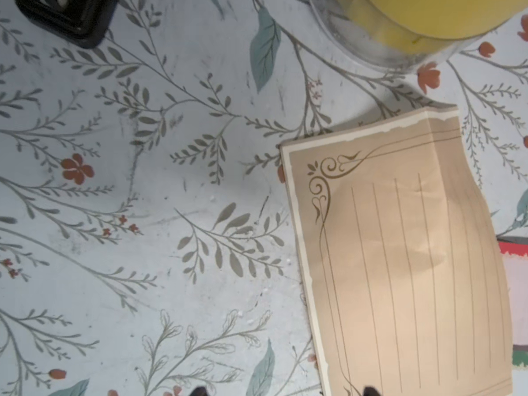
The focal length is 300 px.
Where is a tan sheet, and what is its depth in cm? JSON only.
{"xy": [400, 281], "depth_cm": 17.4}
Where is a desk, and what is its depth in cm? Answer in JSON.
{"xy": [42, 244], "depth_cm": 15.2}
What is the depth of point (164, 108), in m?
0.15
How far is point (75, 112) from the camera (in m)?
0.15
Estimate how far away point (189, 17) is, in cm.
15.2
